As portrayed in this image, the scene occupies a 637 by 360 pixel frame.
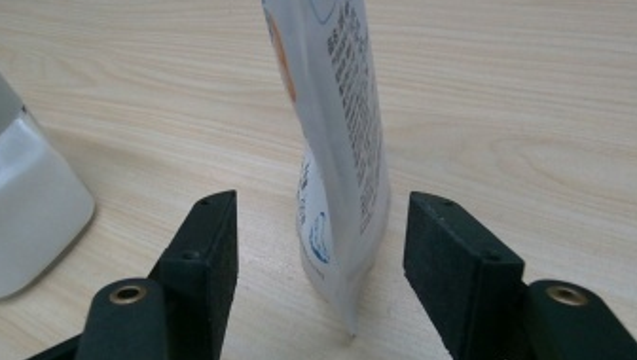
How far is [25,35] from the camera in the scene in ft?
1.237

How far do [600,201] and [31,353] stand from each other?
25.3cm

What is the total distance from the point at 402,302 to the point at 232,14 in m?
0.290

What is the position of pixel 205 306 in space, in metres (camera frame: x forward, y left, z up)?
(0.070, 0.020, -0.022)

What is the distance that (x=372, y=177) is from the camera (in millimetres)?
102

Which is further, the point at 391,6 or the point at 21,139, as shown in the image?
the point at 391,6

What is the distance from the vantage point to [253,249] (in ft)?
0.613

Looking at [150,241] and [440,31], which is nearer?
[150,241]

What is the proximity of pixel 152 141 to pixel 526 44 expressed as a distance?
0.805 ft

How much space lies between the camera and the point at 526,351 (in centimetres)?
7.1

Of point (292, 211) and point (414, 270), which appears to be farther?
point (292, 211)

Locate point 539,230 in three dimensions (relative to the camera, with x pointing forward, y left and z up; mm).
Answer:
(182, -94, -22)

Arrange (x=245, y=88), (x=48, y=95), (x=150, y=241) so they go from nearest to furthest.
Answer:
1. (x=150, y=241)
2. (x=245, y=88)
3. (x=48, y=95)

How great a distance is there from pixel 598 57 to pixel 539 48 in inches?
1.26

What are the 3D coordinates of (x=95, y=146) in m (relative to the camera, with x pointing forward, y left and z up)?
(0.251, 0.141, 0.021)

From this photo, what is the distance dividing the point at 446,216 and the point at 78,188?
0.604ft

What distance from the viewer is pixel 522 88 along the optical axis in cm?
24.8

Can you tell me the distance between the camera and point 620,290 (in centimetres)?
16.1

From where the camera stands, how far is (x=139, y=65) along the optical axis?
0.313 m

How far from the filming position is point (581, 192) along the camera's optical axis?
19.3cm

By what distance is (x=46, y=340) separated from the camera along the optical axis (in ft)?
0.538

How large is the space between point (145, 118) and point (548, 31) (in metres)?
0.272

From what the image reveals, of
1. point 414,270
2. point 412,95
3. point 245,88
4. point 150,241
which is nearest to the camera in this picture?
point 414,270
